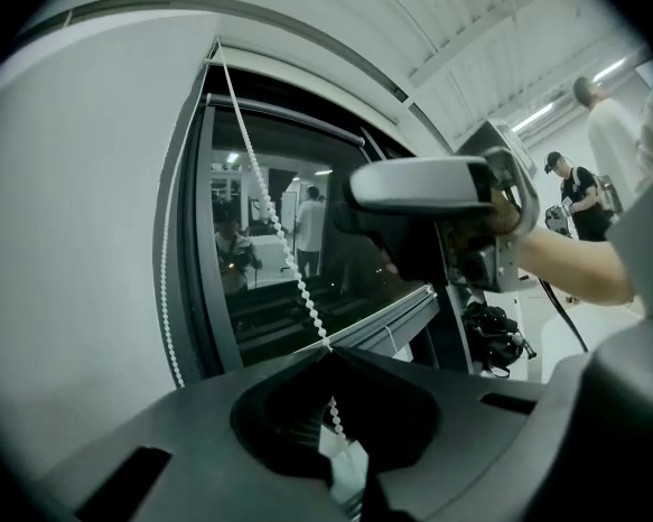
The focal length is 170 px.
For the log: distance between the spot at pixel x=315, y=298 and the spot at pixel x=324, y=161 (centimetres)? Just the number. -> 42.6
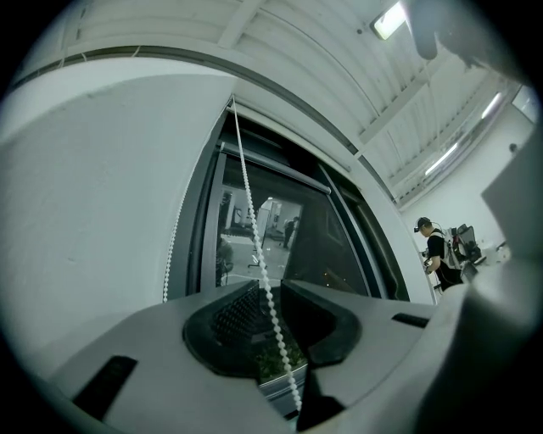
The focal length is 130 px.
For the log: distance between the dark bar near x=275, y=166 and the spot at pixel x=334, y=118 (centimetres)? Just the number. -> 109.4
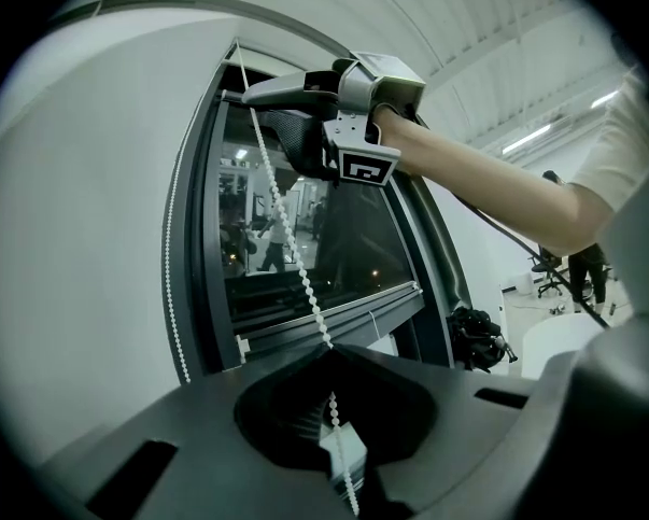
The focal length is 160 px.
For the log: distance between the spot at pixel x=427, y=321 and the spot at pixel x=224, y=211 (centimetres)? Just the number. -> 75.2
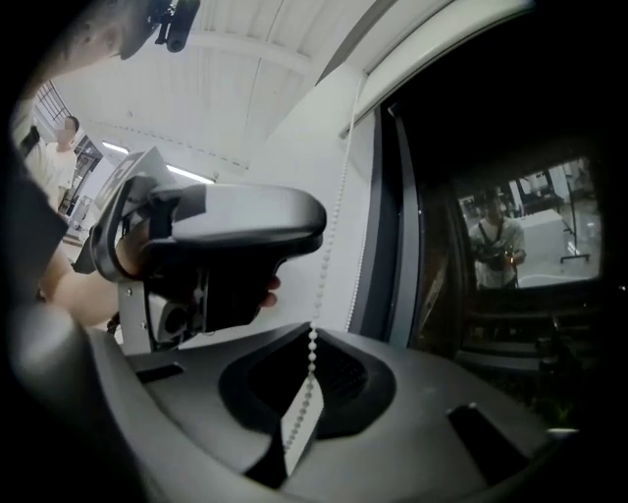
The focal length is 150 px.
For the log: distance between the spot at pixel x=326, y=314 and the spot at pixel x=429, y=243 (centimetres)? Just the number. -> 19.5
